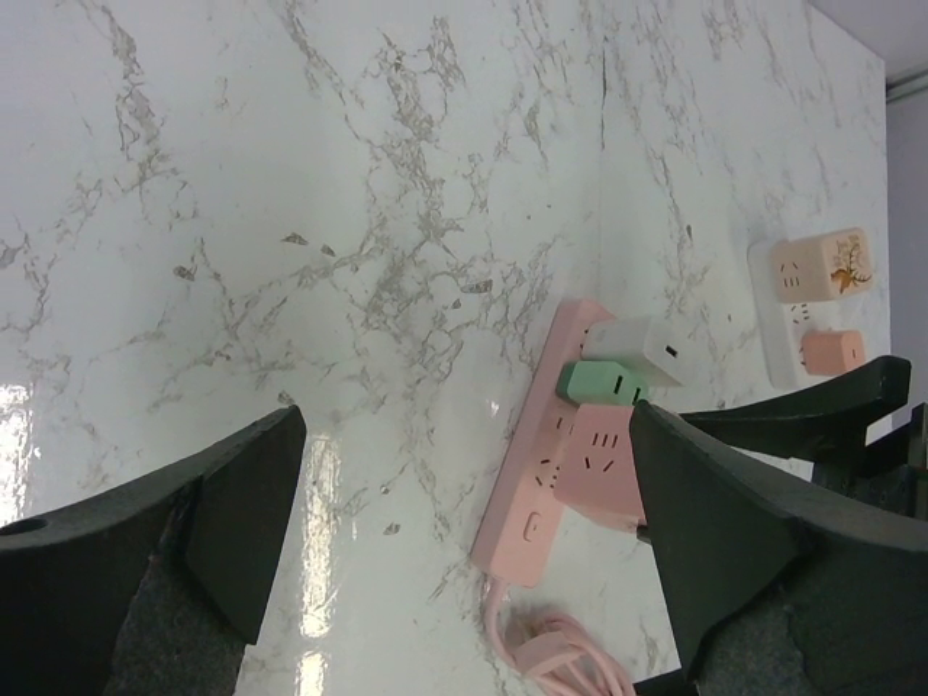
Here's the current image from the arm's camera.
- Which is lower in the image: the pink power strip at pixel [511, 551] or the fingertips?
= the pink power strip at pixel [511, 551]
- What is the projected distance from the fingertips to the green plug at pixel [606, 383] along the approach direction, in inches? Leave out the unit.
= 5.1
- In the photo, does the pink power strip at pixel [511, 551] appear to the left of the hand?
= no
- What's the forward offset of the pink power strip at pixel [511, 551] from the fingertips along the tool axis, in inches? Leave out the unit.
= 2.0
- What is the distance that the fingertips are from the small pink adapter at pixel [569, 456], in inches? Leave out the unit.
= 7.9
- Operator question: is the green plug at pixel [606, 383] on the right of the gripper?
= yes
